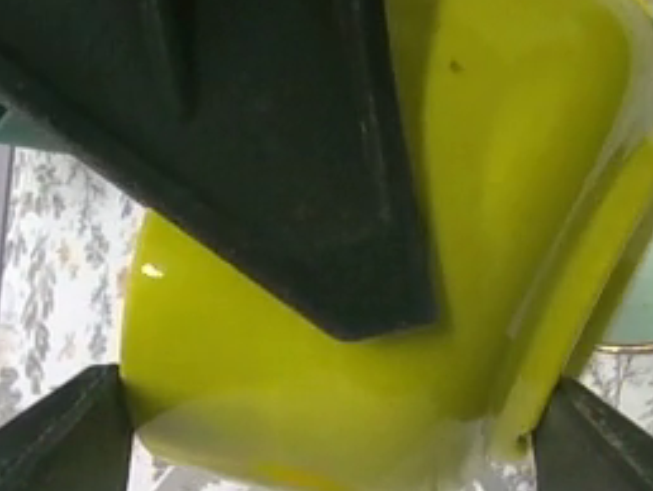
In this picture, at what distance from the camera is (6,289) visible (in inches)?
26.98

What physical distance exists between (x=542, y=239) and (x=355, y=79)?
33mm

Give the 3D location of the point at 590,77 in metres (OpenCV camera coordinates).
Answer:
(0.031, -0.020, 0.116)

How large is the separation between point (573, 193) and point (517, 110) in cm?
1.4

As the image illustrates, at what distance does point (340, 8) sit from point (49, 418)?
59 millimetres

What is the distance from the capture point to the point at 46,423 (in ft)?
0.382

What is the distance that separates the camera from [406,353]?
0.124 metres

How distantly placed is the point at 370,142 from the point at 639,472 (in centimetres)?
4.4

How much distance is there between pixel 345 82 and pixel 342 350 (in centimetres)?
3.6

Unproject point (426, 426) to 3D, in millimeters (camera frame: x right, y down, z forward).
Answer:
(13, 24, 130)

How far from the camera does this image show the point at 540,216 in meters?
0.120

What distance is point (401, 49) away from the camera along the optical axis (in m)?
0.113

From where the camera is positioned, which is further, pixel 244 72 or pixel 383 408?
pixel 383 408

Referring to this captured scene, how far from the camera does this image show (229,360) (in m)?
0.129

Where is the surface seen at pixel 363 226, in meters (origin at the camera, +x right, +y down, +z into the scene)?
(0.004, -0.002, 0.112)

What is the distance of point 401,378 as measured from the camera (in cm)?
12.6

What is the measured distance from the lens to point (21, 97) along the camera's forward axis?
0.102 m

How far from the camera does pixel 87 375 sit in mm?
138
